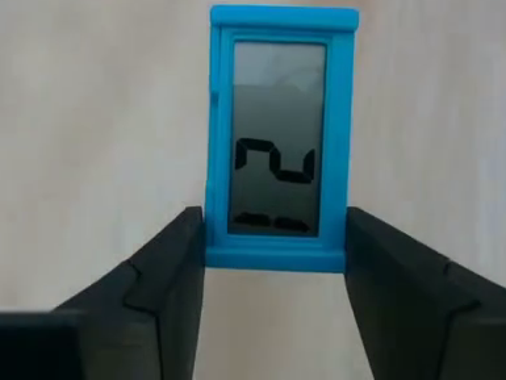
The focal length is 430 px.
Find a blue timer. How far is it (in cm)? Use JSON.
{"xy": [281, 46], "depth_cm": 9.9}
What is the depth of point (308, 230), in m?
0.10
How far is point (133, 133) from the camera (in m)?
0.19
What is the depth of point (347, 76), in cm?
9.9
